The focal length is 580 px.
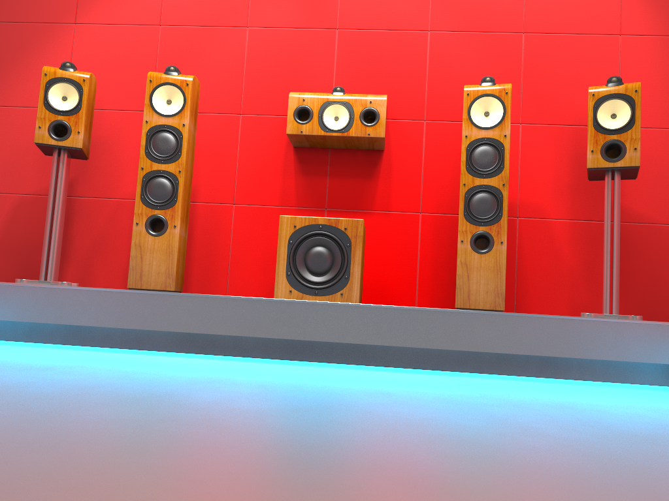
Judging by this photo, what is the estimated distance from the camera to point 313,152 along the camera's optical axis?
312 centimetres

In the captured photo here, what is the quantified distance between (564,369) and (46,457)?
80.0 inches

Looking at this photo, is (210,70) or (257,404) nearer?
(257,404)

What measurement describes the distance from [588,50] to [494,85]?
2.88 ft

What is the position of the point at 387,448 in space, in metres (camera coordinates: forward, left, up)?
(0.99, -0.09, -0.34)

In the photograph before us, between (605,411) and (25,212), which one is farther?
(25,212)

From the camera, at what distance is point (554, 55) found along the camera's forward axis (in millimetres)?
3070

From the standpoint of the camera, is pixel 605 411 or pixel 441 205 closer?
pixel 605 411

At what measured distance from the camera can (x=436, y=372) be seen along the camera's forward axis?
231 centimetres

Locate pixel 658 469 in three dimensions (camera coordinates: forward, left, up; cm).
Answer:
(96, -54, -36)

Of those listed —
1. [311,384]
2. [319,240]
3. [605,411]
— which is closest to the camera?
[605,411]

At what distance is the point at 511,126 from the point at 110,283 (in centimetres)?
230

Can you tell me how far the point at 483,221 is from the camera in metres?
2.48

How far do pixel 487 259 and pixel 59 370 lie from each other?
168cm

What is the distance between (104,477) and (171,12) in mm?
3067

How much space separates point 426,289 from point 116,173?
180 cm

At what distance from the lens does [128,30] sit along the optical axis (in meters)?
3.27

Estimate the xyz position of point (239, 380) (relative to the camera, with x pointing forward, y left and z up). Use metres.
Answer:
(1.72, 0.28, -0.39)

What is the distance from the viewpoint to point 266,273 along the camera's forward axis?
3.07 m

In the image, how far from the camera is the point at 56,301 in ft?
7.63

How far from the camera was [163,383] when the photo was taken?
5.14ft

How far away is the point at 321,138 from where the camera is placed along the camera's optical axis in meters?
2.94

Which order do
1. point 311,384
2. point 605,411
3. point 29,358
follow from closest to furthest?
point 605,411 → point 311,384 → point 29,358
